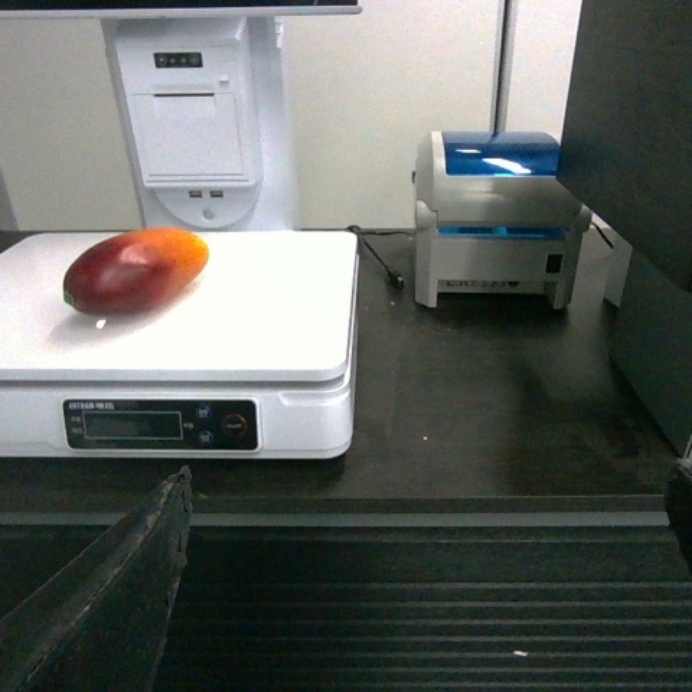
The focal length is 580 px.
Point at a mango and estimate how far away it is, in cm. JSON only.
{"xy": [134, 270], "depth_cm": 42.0}
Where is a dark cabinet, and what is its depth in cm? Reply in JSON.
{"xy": [691, 131], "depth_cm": 30.3}
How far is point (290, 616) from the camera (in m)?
0.452
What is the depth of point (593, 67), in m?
0.453
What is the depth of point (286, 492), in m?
0.405
